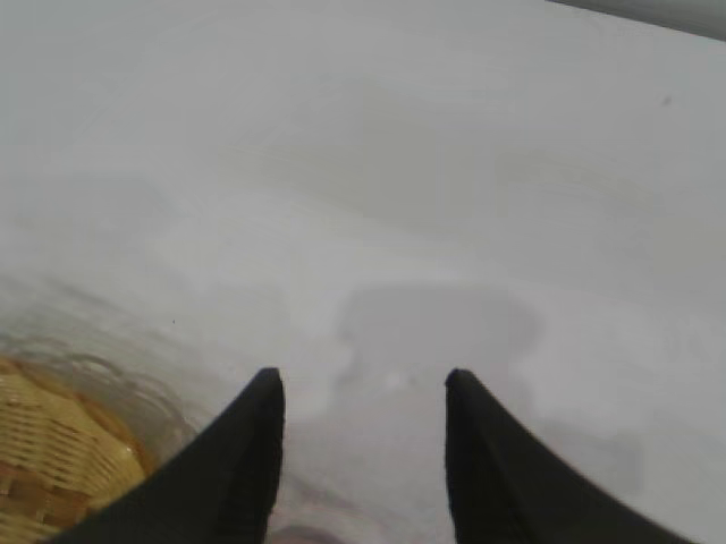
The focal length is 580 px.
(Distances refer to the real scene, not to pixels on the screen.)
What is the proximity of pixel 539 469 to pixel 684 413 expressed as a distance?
4.83 inches

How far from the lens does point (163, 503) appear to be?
0.240 ft

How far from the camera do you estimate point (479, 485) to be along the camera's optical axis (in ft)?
0.31

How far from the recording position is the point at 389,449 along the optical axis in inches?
7.15

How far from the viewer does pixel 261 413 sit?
0.10m

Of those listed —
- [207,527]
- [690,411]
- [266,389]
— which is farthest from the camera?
[690,411]

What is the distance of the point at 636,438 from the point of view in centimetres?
17.9

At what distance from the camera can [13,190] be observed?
217 mm

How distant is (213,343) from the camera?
195mm

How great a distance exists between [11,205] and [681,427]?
23.9 centimetres

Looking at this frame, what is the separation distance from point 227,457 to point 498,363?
12.1 centimetres

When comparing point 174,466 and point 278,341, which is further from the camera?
point 278,341

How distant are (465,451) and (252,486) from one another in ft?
0.12

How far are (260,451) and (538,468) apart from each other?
0.04m

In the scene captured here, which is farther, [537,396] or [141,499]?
[537,396]

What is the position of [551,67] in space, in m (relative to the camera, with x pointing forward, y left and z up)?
(0.237, -0.075, 0.078)

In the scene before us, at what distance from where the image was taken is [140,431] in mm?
192

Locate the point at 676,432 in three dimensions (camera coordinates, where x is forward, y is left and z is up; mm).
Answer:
(179, -94, -53)

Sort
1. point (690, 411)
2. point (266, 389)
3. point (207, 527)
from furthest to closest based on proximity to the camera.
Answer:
point (690, 411) > point (266, 389) > point (207, 527)

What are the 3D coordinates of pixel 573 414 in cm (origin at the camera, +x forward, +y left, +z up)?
(18.2, -6.4, -4.8)

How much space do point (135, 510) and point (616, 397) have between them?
155 mm

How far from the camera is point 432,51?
0.788 ft
